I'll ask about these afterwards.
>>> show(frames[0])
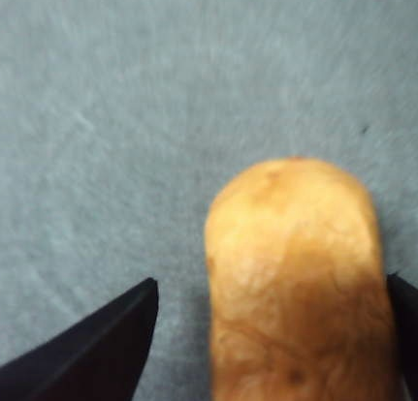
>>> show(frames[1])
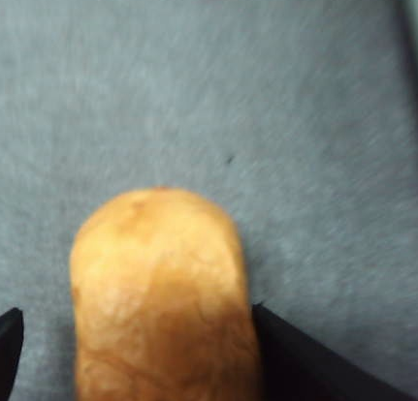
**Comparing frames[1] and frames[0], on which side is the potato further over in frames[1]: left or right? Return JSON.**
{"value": "left"}

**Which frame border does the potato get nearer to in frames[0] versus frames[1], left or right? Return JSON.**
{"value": "right"}

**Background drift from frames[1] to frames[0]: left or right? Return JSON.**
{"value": "right"}

